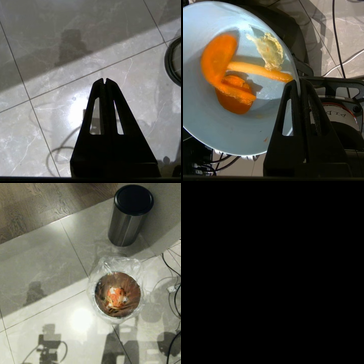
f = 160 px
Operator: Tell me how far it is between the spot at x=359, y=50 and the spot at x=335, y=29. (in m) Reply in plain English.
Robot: They're about 0.156 m apart.
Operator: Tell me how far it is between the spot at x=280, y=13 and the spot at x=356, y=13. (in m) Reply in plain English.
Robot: They're about 0.275 m apart.
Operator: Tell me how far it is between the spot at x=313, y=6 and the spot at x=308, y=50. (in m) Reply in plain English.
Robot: They're about 0.213 m apart.
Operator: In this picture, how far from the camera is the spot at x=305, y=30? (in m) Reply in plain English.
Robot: About 0.656 m.
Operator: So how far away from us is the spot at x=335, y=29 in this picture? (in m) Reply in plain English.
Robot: Roughly 0.621 m.
